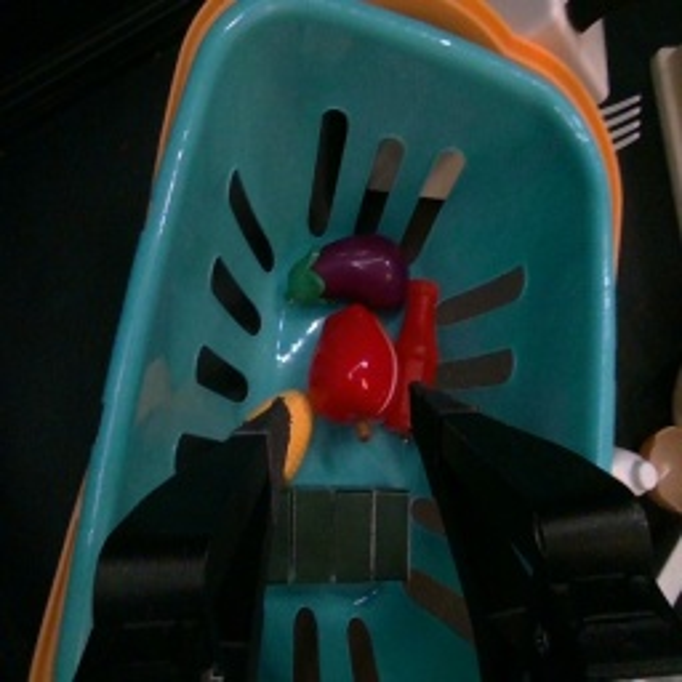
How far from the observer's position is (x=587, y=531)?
0.07m

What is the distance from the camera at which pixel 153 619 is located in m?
0.07

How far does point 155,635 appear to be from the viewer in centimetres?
6.8

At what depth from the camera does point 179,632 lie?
69 mm

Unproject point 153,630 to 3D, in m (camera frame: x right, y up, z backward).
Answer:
(-0.032, -0.036, -0.069)

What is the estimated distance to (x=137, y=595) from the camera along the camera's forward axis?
6.9 centimetres

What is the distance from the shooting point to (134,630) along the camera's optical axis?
6.9 centimetres

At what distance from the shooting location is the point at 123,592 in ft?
0.23

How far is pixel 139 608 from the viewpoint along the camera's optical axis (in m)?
0.07

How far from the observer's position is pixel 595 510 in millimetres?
73
